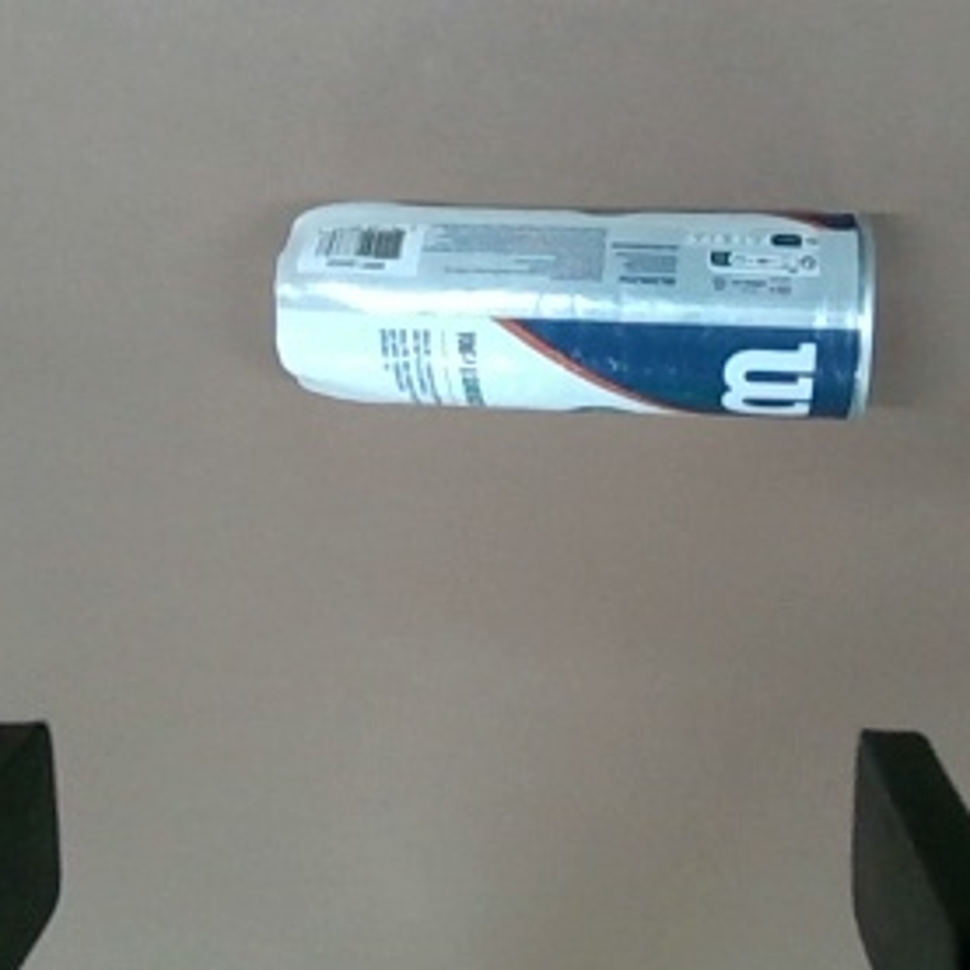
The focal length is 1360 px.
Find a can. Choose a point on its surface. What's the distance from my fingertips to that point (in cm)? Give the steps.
Where the fingertips would meet: at (454, 808), depth ≈ 16.4 cm
Can: at (642, 313), depth ≈ 46.4 cm
Ahead = object depth − fingertip depth = 46.4 − 16.4 = 30.0 cm
Right of the fingertips ≈ 4.5 cm
Down from the fingertips ≈ -5.6 cm
Straight-line distance = √(ahead² + right² + down²) = √(30.0² + 4.5² + (-5.6)²) = 30.8 cm
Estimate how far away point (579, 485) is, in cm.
56.0
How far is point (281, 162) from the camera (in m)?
0.546
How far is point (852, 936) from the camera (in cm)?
58.9
